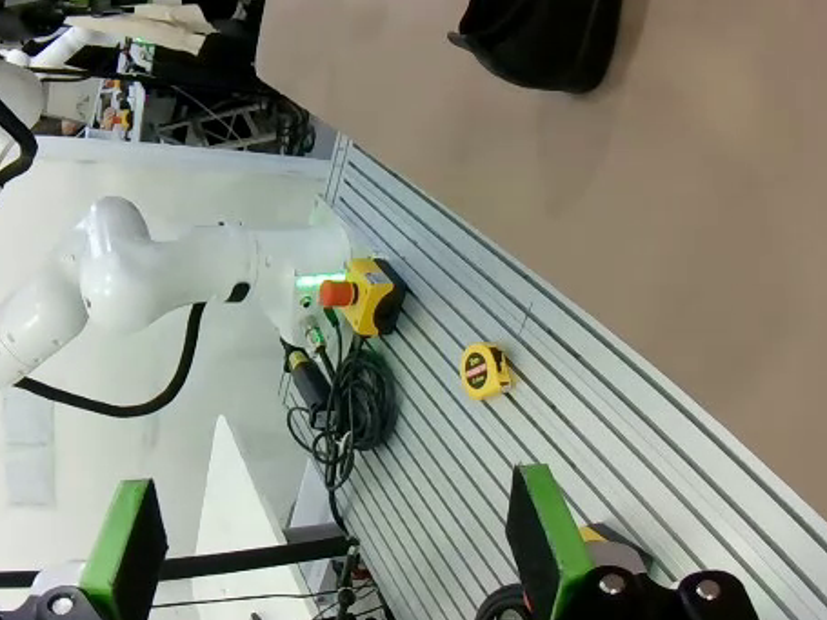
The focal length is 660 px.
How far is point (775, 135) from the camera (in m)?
0.277
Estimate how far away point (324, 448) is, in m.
1.033
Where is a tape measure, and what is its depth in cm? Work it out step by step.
Location: (488, 375)
Opposite edges: (474, 344), (494, 395)
Apparent size = √((494 - 474)² + (395 - 344)²) = 55 px
True size ≈ 5.9 cm
Depth = focal length · true size / apparent size = 660 · 5.9 / 55 = 70.8 cm
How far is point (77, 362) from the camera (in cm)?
204.1
